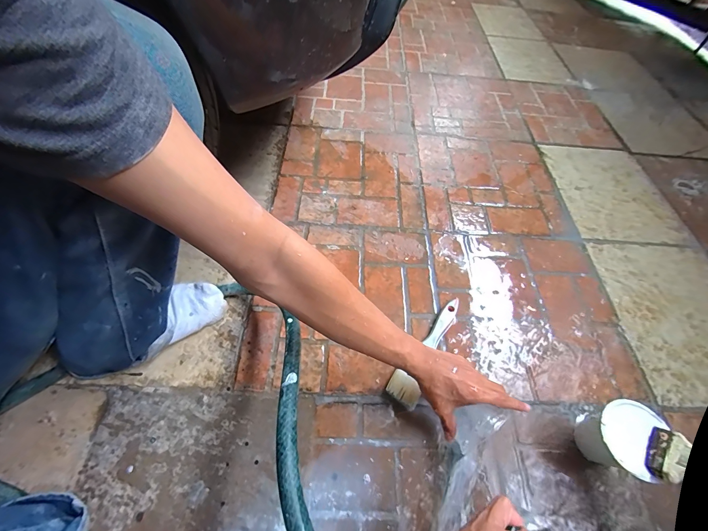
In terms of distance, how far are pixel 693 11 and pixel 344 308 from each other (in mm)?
2142

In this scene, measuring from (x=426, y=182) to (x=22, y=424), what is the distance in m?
0.81

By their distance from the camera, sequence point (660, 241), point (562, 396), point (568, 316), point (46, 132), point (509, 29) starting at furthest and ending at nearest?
point (509, 29) > point (660, 241) > point (568, 316) > point (562, 396) > point (46, 132)

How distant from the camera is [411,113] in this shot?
87.5 cm

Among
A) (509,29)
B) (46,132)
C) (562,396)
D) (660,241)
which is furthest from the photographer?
(509,29)

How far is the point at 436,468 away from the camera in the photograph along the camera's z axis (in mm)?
433

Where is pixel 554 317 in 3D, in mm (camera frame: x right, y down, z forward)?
(362, 94, 562)

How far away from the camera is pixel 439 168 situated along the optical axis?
764mm

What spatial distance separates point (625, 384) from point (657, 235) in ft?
1.28

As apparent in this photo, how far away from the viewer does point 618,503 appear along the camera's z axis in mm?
421

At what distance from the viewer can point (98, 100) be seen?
0.15 meters

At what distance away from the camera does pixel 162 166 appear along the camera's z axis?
18.3cm

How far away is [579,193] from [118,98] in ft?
2.91

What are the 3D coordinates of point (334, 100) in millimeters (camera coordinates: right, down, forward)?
(-55, -458, 867)

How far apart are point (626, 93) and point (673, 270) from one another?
732mm

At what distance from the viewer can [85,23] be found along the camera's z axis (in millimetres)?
141

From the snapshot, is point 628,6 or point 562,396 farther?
point 628,6

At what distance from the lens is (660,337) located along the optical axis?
1.821 feet

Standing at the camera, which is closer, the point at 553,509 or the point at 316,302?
the point at 316,302

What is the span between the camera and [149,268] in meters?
0.32

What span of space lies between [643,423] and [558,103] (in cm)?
93.6

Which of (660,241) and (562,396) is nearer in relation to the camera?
(562,396)

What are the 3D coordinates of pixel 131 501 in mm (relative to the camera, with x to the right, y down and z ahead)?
(-281, 297, 393)
